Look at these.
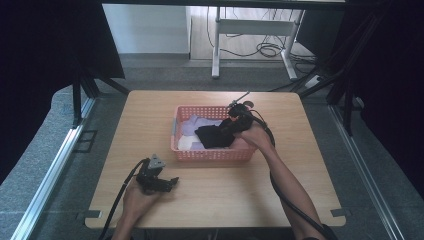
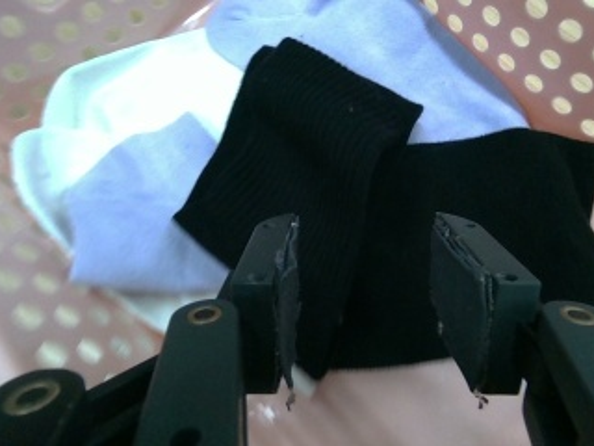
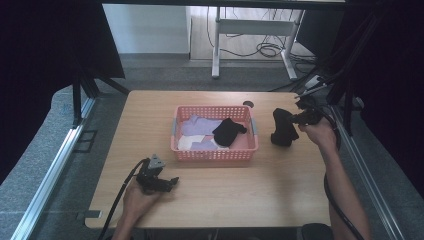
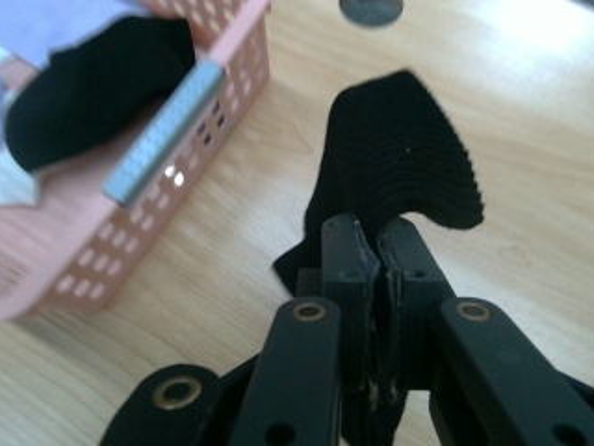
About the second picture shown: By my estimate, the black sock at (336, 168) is 160 mm from the camera.
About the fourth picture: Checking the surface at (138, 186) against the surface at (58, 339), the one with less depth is the surface at (138, 186).
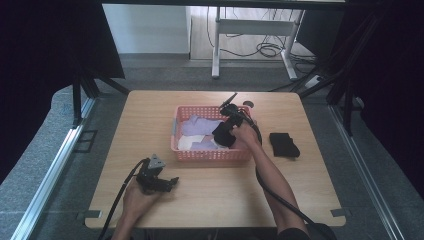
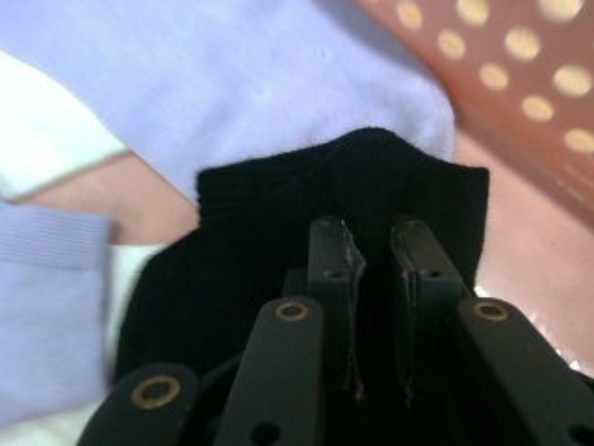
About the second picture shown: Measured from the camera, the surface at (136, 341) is 170 mm away.
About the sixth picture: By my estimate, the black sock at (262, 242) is 104 mm from the camera.
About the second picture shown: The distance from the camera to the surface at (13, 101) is 204 mm.
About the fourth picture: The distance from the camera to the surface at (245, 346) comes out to 238 mm.
